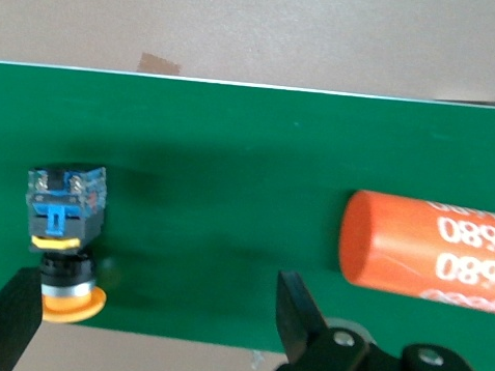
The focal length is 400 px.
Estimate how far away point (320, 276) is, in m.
0.22
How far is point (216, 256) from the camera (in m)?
0.22
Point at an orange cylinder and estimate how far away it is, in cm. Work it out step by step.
Position in the image: (450, 254)
Edge pixels: (424, 298), (442, 204)
Apparent size = sqrt((442 - 424)^2 + (298 - 204)^2) = 96 px
Real size: about 4.3 cm
Distance = focal length * real size / apparent size = 400 * 4.3 / 96 = 17.9 cm
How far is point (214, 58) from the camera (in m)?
0.28
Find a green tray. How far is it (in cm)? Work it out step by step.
Position in the image: (234, 179)
Edge pixels: (174, 336), (197, 82)
Apparent size = sqrt((197 - 174)^2 + (336 - 82)^2) = 255 px
Real size: about 14.5 cm
Distance = focal length * real size / apparent size = 400 * 14.5 / 255 = 22.7 cm
